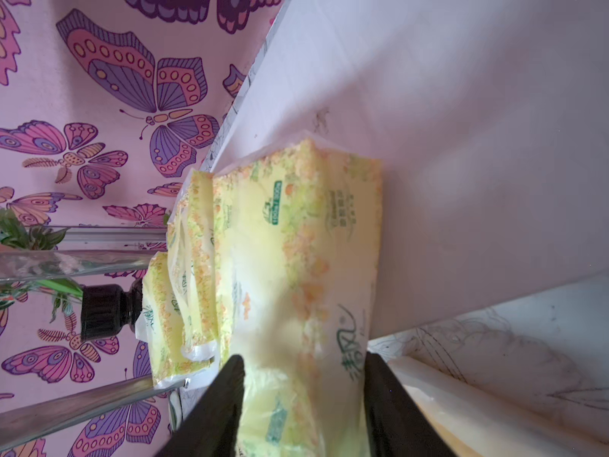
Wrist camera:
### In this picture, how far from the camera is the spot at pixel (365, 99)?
11.8 centimetres

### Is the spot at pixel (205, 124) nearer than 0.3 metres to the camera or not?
No

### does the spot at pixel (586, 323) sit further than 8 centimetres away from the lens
Yes

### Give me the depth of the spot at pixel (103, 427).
61.9 centimetres

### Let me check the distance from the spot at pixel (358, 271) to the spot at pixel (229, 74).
42.1 centimetres

